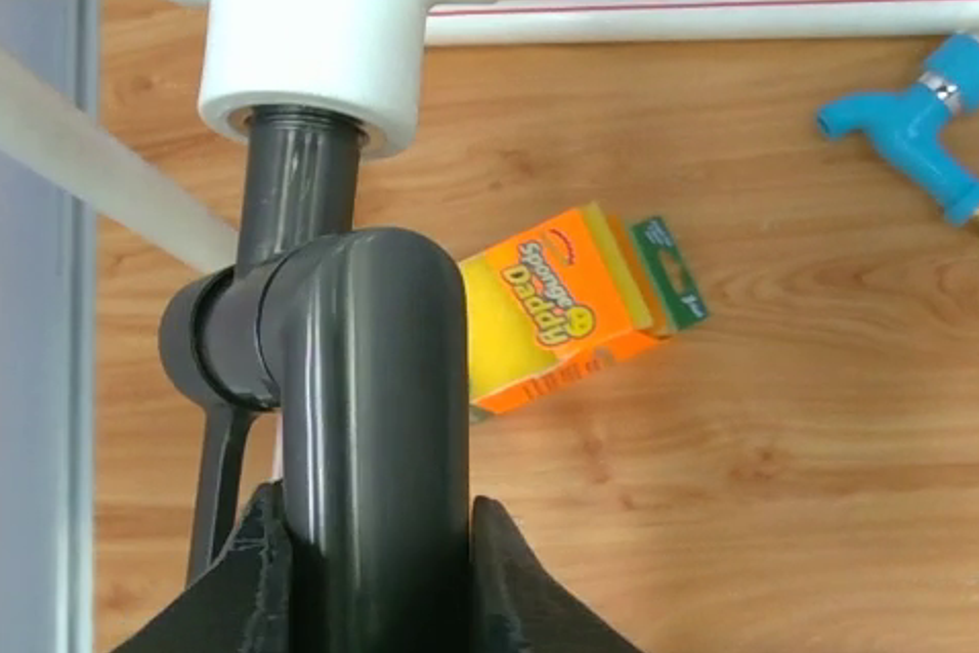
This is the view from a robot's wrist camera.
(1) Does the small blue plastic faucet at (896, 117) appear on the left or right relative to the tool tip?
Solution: Right
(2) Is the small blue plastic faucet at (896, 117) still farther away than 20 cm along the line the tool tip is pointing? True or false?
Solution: True
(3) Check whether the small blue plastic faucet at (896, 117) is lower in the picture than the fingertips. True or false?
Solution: False
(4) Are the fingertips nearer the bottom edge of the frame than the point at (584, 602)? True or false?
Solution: False
